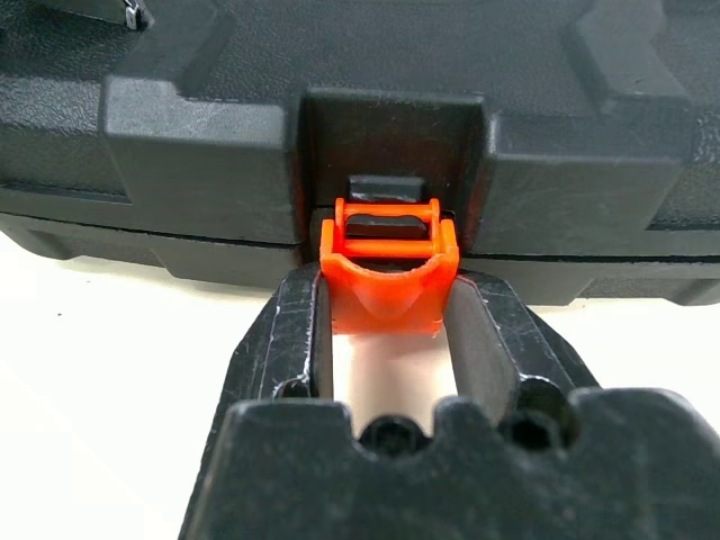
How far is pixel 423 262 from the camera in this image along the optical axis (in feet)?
0.32

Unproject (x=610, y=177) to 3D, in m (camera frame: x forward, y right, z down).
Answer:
(0.085, 0.049, -0.018)

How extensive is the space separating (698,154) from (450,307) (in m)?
0.06

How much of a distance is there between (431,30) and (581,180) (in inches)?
1.96

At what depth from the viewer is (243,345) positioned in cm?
7.2

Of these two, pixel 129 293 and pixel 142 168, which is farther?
pixel 129 293

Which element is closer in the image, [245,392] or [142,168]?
[245,392]

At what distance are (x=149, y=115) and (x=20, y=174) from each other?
0.04 m

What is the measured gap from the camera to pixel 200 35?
0.10 m

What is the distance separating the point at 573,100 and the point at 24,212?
0.13 m

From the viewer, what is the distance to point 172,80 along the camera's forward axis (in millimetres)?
87

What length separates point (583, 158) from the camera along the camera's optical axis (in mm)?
83

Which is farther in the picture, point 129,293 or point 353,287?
point 129,293

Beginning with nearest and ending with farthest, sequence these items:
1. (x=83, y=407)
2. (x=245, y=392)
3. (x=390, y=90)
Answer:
(x=245, y=392)
(x=390, y=90)
(x=83, y=407)

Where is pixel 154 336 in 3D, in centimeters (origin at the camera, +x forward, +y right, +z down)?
(12.2, -5.5, 1.9)

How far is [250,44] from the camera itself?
9.8cm

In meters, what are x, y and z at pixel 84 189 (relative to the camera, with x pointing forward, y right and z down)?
(0.101, -0.062, -0.018)

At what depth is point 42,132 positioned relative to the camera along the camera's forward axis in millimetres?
90

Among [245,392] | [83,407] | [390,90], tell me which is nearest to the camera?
[245,392]

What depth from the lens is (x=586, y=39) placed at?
100 millimetres

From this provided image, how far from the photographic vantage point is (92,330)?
0.12 m

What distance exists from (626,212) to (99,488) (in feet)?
0.43

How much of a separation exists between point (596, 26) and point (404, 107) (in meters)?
0.06
